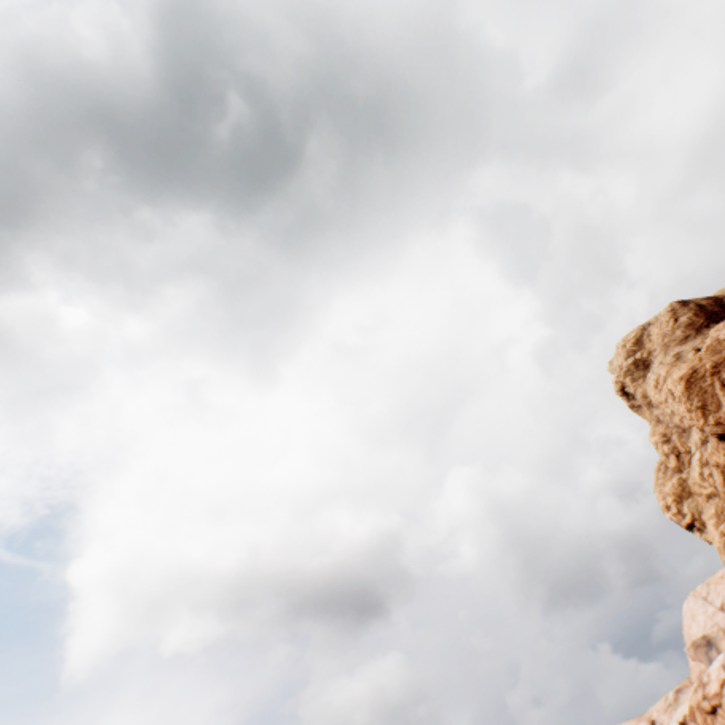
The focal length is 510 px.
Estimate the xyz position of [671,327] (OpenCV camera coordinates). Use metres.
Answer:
(22.80, -2.55, 33.27)

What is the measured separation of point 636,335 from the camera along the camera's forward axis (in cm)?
3612

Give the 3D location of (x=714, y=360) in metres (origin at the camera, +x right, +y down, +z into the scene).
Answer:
(16.98, -0.12, 21.73)

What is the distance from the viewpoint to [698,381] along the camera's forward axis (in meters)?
22.0

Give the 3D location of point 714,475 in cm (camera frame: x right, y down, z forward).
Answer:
(1725, 526, 2234)

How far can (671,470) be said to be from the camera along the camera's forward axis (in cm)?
2760

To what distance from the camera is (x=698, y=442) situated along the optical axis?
81.2 ft

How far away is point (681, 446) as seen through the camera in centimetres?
2622

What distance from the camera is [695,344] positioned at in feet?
103

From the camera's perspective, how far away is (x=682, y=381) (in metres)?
22.6

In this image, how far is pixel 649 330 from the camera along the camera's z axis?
35342 mm

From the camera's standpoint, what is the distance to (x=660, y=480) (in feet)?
92.9
